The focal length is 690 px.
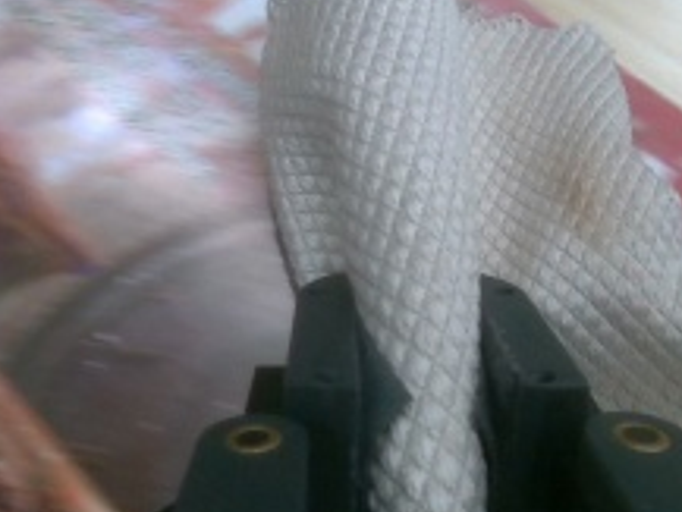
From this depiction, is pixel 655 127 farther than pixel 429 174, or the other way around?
pixel 655 127

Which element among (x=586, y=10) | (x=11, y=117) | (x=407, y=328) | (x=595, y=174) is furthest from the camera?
(x=586, y=10)

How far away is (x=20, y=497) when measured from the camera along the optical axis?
0.102 meters

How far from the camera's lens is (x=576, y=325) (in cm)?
9.5

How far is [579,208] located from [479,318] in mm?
29

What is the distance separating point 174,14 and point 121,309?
0.067 meters

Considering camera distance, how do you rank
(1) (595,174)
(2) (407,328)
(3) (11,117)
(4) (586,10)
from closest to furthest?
(2) (407,328) < (1) (595,174) < (3) (11,117) < (4) (586,10)

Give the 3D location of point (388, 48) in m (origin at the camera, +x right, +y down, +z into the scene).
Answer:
(0.006, -0.028, 0.093)

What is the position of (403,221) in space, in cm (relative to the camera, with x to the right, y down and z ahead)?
(0.8, -0.4, 8.5)

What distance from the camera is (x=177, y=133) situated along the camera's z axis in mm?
132

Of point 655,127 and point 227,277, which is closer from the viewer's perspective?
point 227,277

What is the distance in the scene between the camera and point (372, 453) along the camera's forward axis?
7.6cm

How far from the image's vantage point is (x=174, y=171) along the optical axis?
12.8 centimetres

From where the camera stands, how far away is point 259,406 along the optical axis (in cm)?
7.9

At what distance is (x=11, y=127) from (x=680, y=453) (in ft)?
0.405

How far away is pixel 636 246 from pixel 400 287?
0.039 meters

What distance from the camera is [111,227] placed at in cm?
12.2

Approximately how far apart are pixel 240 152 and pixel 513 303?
66 mm

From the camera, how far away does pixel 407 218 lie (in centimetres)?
8.5

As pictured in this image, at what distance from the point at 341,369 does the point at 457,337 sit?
0.016 meters

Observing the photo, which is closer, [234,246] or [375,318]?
[375,318]

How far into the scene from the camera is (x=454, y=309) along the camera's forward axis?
8.2 centimetres

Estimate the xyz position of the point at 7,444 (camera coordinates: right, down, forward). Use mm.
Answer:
(-52, 29, 105)
